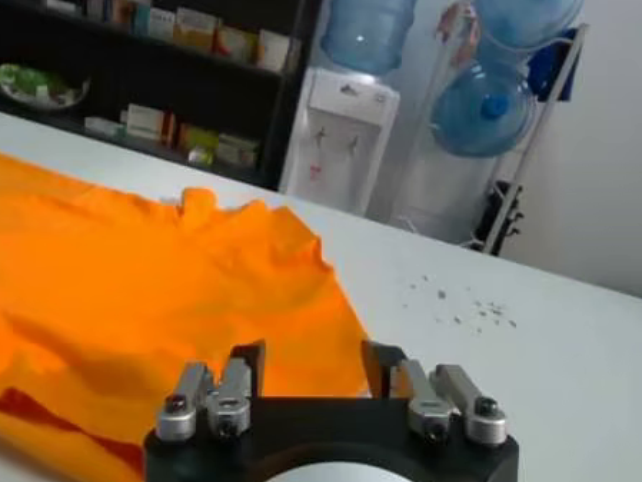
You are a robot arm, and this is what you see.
### Can you tell if the spot at pixel 335,321 is more than 0.7 m away from the camera?
No

### what is distance of the spot at pixel 270,356 to the camera
The spot at pixel 270,356 sits about 0.319 m away.

### What's the depth of the spot at pixel 163,96 in this frame?
Somewhere near 1.806 m.

### Find the distance between the spot at pixel 120,7 and the camera.
Its depth is about 1.669 m.

